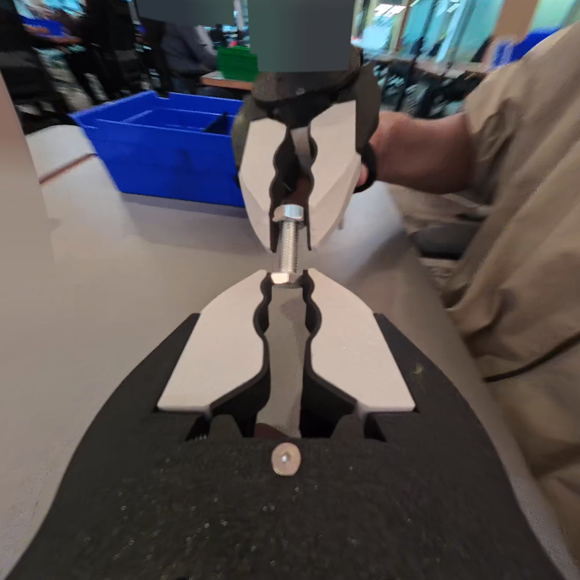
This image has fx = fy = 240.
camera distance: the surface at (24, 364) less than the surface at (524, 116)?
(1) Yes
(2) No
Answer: (1) Yes
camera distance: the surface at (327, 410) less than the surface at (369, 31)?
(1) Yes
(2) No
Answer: (1) Yes
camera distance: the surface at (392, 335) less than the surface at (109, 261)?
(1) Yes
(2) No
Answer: (1) Yes
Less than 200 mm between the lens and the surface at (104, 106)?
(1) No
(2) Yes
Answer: (1) No
